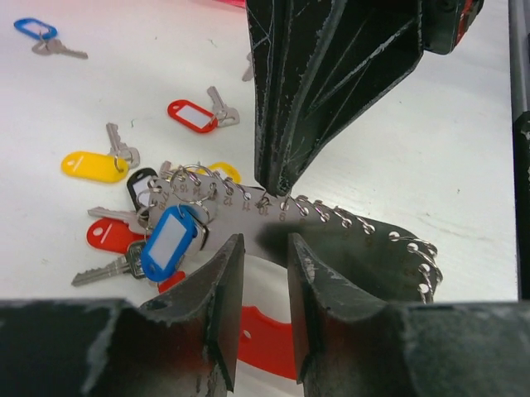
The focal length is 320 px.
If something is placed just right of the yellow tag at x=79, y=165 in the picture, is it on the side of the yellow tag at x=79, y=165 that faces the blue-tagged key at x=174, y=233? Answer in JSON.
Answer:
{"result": "yes"}
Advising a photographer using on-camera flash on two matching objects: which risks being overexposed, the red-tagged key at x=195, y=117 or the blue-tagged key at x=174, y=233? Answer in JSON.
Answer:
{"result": "the blue-tagged key"}
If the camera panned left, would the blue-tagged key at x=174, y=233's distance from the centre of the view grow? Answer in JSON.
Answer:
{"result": "no"}
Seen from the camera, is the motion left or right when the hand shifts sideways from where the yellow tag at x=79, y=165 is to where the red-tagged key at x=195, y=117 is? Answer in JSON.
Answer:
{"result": "right"}
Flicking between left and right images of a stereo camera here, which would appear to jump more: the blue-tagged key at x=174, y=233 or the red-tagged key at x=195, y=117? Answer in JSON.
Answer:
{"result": "the blue-tagged key"}
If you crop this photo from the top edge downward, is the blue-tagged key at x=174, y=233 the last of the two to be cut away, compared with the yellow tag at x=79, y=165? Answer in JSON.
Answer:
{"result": "yes"}
